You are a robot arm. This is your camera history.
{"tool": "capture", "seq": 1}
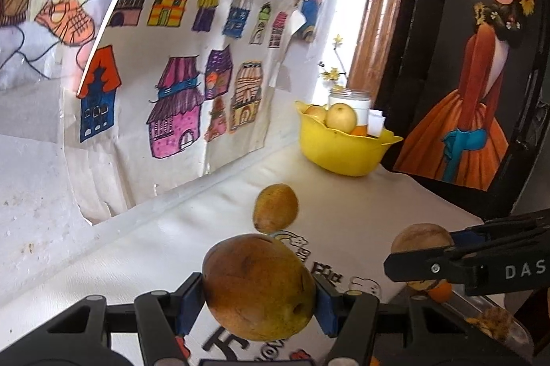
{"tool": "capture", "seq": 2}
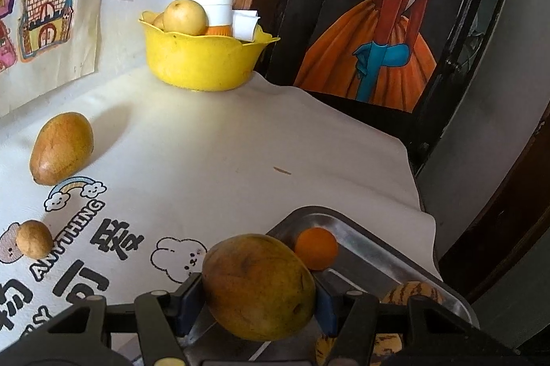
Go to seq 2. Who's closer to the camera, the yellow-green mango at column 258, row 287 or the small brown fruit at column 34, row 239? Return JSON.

{"answer": "yellow-green mango"}

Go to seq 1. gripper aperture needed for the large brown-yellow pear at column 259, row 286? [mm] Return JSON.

{"answer_mm": 50}

